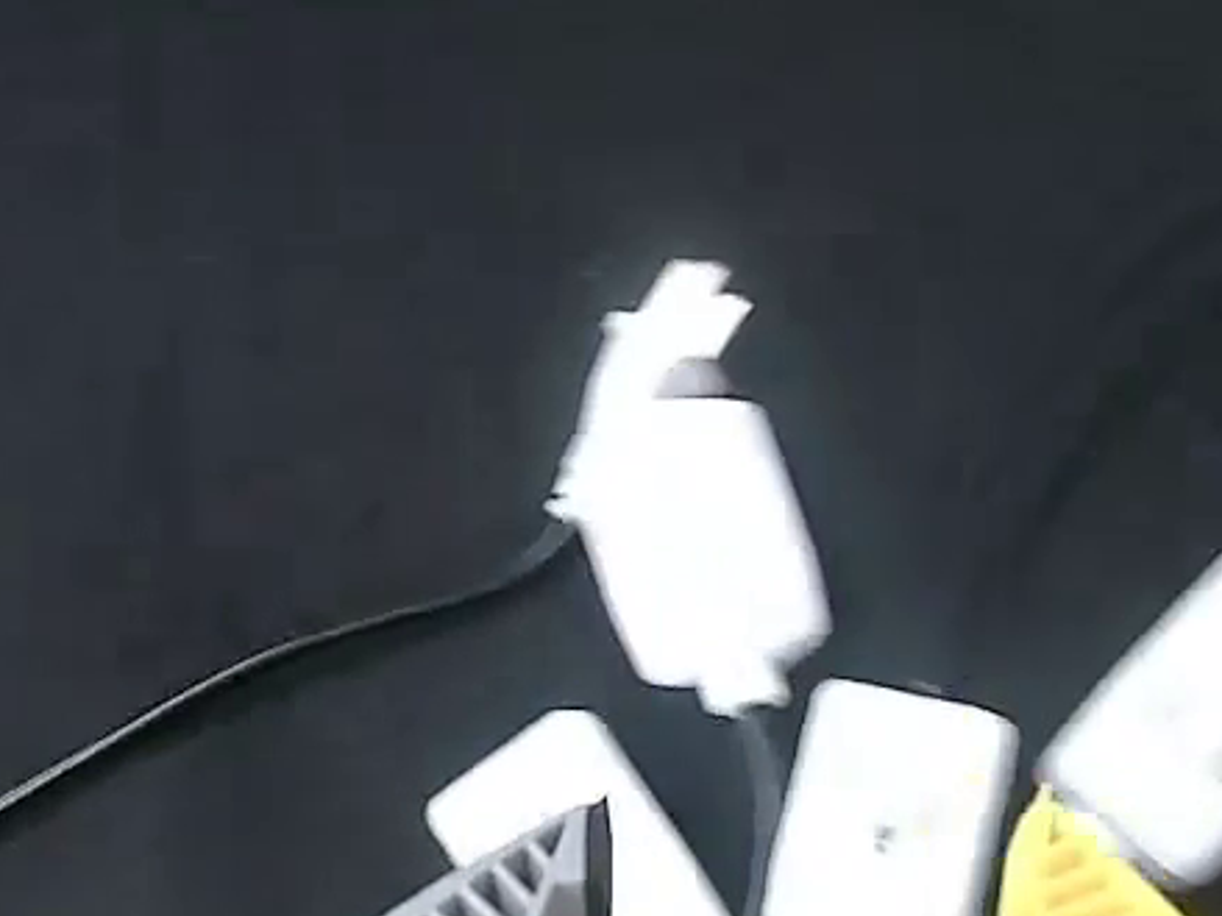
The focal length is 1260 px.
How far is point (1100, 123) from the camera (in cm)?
25.2
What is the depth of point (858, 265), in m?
0.25
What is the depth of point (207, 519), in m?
0.25
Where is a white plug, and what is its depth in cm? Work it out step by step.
Pixel: (903, 775)
Endpoints: (776, 852), (980, 897)
Size in pixels = √((980 − 776)² + (897 − 852)²) = 209 px
True size ≈ 3.1 cm
Distance from the camera = focal length × true size / size in pixels = 1260 × 3.1 / 209 = 18.7 cm
